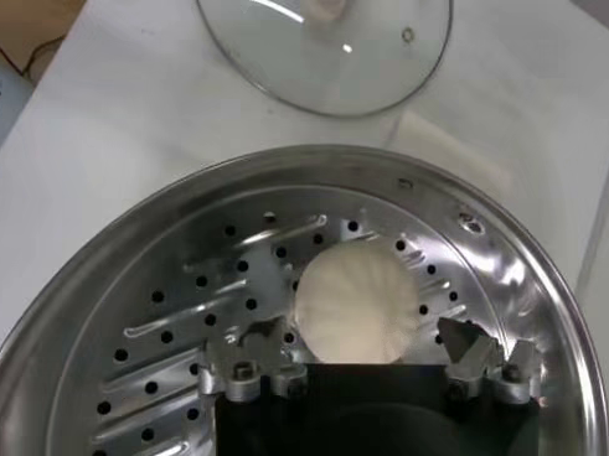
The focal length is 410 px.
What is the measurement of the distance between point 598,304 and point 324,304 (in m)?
0.39

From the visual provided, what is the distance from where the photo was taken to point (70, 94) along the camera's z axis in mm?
378

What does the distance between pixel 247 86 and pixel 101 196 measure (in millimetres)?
169

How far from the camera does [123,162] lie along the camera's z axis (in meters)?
0.38

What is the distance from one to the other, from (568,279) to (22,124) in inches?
23.04

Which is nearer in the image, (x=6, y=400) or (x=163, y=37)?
(x=6, y=400)

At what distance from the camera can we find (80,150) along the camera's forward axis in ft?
1.23

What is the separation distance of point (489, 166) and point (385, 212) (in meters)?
0.26

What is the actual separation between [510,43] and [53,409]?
1.798 feet

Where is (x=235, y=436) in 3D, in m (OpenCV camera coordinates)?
(-0.022, 0.066, 0.129)

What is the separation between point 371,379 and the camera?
151 millimetres

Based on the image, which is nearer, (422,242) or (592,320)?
(422,242)

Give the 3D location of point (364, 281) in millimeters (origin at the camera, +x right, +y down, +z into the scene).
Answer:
(36, 32, 239)

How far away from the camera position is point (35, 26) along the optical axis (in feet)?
3.58

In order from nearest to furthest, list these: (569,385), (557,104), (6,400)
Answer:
(6,400)
(569,385)
(557,104)

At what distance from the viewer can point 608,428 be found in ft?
0.66

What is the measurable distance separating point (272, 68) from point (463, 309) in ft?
0.96

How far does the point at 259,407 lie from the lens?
0.14 meters

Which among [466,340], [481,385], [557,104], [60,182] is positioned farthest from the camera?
[557,104]

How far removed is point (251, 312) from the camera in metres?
0.26

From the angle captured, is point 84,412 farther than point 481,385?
Yes

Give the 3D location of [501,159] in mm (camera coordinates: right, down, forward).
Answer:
(231, -81, 454)

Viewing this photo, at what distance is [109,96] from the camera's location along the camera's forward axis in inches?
15.11
